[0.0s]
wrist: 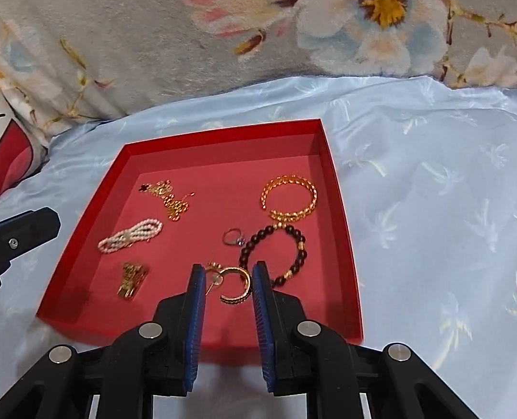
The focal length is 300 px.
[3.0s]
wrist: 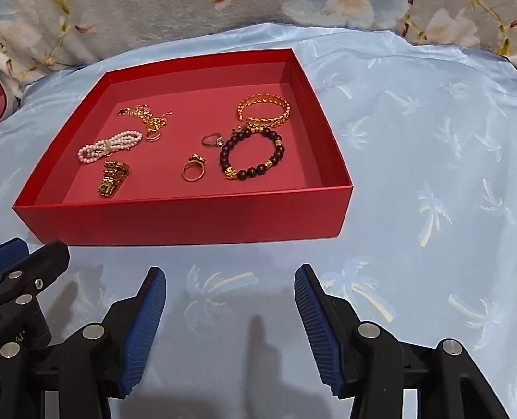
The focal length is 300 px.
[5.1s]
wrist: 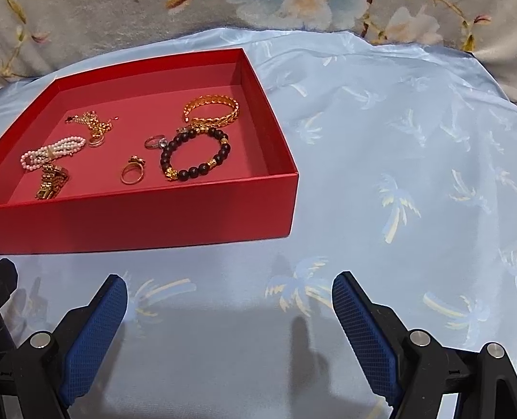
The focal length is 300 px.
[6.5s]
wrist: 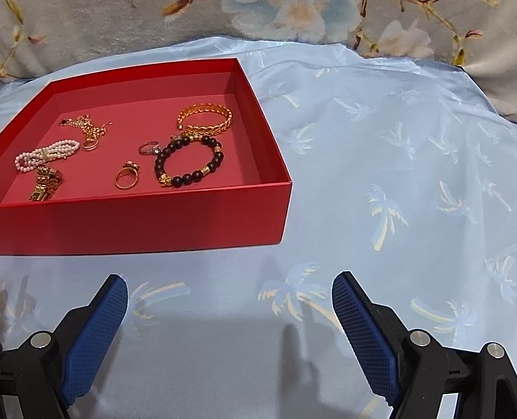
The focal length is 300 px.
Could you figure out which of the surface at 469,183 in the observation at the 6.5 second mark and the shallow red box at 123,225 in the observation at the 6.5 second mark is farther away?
The surface at 469,183 in the observation at the 6.5 second mark.
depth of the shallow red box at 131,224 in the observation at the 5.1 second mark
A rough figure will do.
16 centimetres.
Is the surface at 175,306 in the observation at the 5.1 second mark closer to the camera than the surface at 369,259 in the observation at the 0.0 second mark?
Yes.
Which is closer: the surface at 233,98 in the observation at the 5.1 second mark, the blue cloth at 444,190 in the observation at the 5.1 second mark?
The blue cloth at 444,190 in the observation at the 5.1 second mark.
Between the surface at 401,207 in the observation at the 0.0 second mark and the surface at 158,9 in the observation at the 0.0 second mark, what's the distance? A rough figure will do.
39 centimetres.
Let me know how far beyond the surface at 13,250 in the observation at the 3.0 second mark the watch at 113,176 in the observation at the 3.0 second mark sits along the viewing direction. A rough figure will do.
10 centimetres.
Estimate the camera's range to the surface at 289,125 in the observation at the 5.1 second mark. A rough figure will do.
27 centimetres.
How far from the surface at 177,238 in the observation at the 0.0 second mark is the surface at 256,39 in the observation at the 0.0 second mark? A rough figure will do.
29 centimetres.
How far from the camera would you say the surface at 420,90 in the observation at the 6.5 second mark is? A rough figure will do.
35 centimetres.
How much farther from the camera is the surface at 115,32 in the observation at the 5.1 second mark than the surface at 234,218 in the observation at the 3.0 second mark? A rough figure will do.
20 centimetres.
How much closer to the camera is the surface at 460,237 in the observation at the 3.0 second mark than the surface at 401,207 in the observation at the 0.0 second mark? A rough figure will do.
7 centimetres.
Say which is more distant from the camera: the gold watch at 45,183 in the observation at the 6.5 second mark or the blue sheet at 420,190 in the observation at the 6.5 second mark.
The blue sheet.
